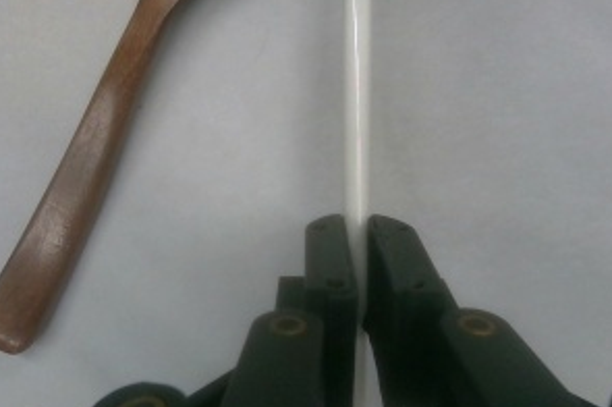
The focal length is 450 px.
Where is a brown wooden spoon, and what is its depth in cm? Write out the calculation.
Pixel: (30, 285)
Edges: (70, 145), (115, 167)
Size in pixels = sqrt((115 - 70)**2 + (167 - 145)**2) = 50 px
Physical size ~ 1.4 cm
Distance = focal length * physical size / size in pixels = 450 * 1.4 / 50 = 12.6 cm
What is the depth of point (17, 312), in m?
0.122
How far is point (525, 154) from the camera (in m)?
0.128
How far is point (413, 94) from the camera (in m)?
0.127
